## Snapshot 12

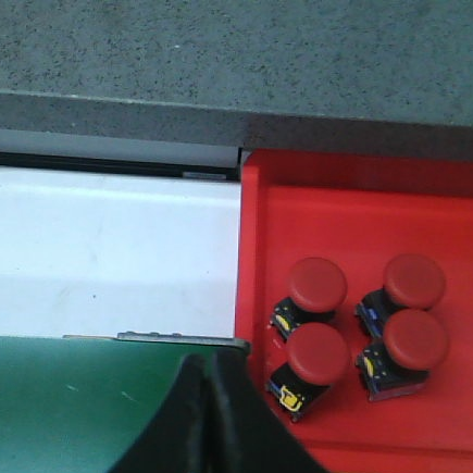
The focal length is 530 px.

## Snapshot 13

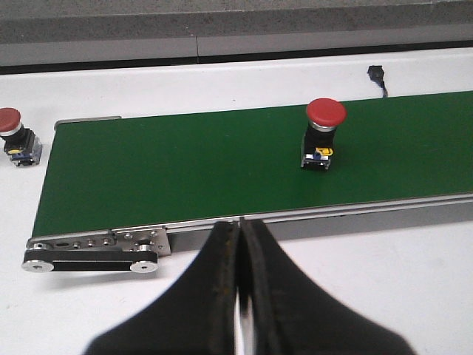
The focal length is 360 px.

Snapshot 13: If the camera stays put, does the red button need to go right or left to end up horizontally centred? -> left
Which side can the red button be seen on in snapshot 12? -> right
